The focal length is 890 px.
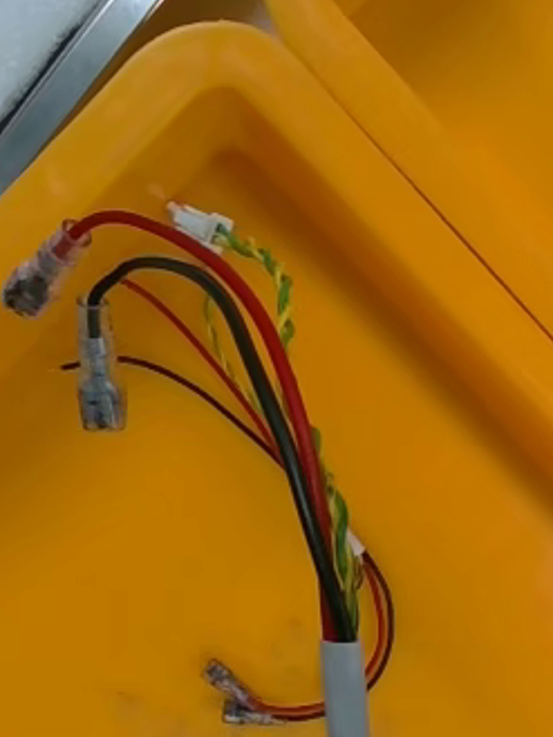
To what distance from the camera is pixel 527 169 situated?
284 mm

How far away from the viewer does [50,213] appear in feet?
0.72

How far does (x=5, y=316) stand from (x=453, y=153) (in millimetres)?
124

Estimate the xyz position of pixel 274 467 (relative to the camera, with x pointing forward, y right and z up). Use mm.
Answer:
(291, 0, -33)

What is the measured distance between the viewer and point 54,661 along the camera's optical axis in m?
0.30

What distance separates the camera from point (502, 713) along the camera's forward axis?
301 millimetres

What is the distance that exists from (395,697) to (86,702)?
0.11m

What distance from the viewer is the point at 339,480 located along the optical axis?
0.29 meters

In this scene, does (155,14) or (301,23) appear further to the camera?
(155,14)

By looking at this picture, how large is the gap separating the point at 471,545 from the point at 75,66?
193 mm

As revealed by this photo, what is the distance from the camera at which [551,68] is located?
28.1cm

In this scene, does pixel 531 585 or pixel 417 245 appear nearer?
pixel 417 245

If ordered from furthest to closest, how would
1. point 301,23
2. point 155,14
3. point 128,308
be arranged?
point 128,308 → point 155,14 → point 301,23

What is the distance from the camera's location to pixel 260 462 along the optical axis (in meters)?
0.29

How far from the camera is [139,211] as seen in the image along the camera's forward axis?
0.26 meters

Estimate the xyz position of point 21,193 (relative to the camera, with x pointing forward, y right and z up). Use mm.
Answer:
(220, -60, 41)

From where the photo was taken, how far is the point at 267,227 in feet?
0.93

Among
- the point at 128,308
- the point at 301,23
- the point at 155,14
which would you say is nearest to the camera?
the point at 301,23

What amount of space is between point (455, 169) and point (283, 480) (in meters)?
0.12

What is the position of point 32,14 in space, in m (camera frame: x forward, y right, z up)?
(0.277, -0.071, 0.104)

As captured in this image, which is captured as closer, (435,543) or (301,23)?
(301,23)

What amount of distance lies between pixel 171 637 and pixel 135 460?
62 millimetres

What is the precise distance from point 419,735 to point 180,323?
0.17 meters
